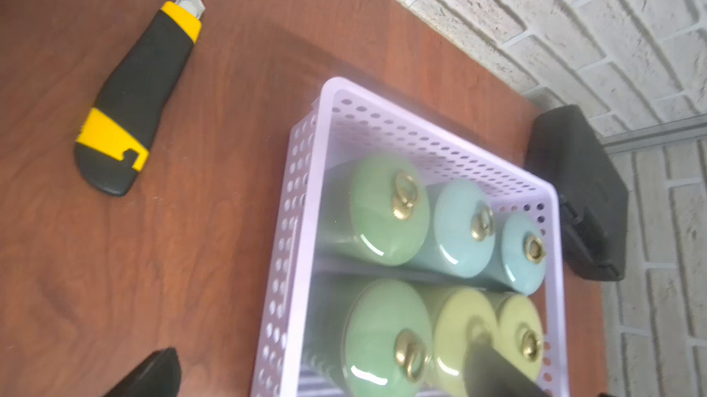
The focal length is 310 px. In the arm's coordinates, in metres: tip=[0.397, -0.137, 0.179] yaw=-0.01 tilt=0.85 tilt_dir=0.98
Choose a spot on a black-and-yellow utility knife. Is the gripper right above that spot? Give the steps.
Black-and-yellow utility knife: pixel (111, 148)
Spot straight below the gripper: (209, 292)
Offset right in the picture ≈ -0.070 m
Offset up in the picture ≈ 0.088 m
Picture right, in the arm's axes = (cos(yaw), sin(yaw)) = (cos(-0.01), sin(-0.01)) = (1.000, -0.010)
Picture up, in the arm's axes = (-sin(yaw), cos(yaw)) = (0.010, 1.000)
Move = offset right · picture right + offset up · picture up = -0.070 · (1.000, -0.010) + 0.088 · (0.010, 1.000) = (-0.069, 0.089) m
Target = tip + move = (0.397, -0.137) + (-0.069, 0.089) = (0.328, -0.048) m
Length of the move = √((-0.069)² + 0.089²) = 0.113 m
Lined up (within 0.02 m)? 0.113 ≥ 0.02, so no
